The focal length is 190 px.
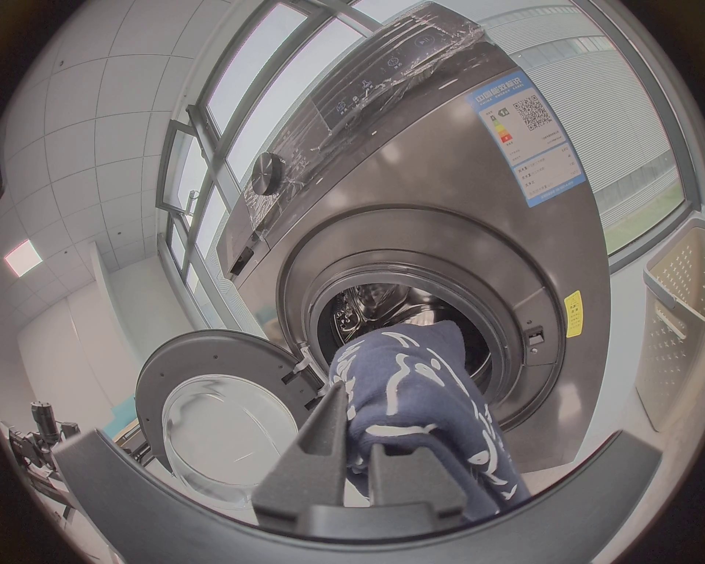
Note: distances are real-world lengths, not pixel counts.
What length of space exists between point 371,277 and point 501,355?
7.36 inches

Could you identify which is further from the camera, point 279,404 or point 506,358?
point 279,404

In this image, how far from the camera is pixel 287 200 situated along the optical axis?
0.23m

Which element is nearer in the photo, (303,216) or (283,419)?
(303,216)

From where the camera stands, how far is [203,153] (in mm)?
1225

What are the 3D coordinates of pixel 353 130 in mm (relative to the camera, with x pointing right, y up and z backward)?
(0, 148, -158)

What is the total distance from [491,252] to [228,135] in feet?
6.39

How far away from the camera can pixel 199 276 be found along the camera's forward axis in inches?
88.09

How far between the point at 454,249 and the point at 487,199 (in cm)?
5.8

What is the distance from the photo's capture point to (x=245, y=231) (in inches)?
11.59

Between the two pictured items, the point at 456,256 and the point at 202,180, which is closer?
the point at 456,256

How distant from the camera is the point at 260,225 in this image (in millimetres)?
268

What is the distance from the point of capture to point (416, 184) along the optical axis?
0.16 m

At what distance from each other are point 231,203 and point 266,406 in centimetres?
153.9

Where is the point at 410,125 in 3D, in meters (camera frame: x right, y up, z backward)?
(0.052, 0.140, -0.138)

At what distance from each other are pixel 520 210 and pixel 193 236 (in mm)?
3125

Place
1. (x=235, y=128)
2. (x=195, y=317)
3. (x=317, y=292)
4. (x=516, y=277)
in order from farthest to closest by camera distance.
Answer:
(x=195, y=317) → (x=235, y=128) → (x=317, y=292) → (x=516, y=277)

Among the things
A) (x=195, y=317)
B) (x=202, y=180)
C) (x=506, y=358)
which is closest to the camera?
(x=506, y=358)

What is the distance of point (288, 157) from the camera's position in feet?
0.67

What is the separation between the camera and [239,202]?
0.959 ft

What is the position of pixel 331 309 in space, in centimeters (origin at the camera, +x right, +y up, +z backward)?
(-4.1, -5.3, -34.9)

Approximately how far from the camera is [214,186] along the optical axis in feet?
5.04

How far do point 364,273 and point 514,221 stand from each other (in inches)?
6.58
